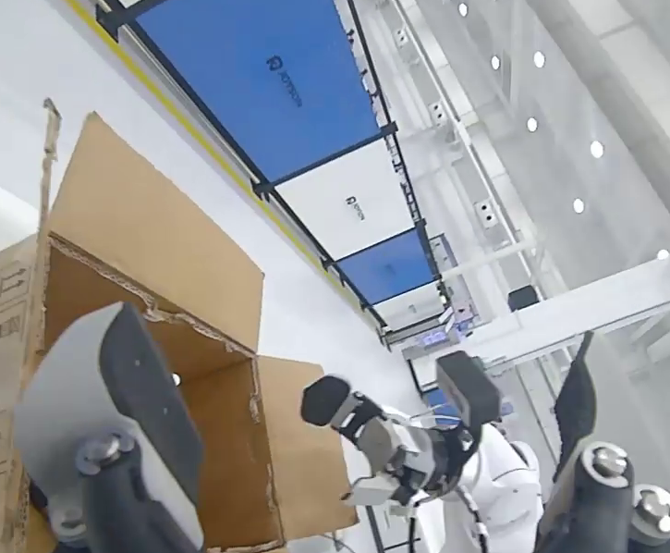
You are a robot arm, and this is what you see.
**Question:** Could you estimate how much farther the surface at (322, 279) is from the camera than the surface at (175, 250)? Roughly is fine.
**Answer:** around 3.7m

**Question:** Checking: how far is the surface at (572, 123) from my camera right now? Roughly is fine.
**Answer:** around 5.5m

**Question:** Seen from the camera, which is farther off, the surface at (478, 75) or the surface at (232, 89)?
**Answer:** the surface at (478, 75)

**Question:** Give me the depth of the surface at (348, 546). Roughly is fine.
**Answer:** around 2.4m

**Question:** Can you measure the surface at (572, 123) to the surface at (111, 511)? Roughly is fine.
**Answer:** around 6.6m

